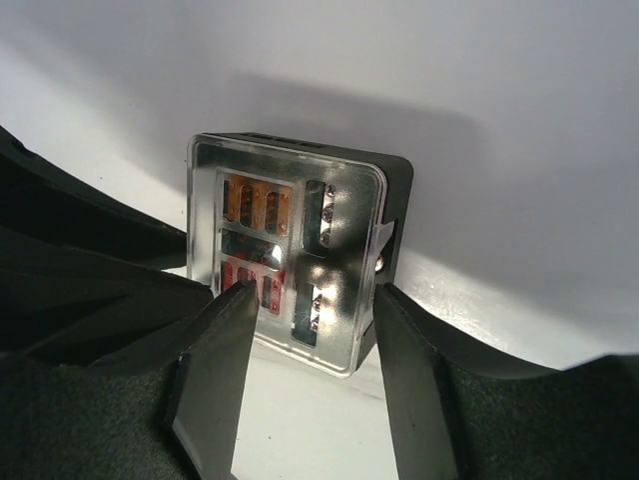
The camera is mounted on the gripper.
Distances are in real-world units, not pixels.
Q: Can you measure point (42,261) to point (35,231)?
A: 46 millimetres.
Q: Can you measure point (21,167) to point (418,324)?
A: 145 millimetres.
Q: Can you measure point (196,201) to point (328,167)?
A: 65 millimetres.
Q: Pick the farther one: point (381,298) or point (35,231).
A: Point (35,231).
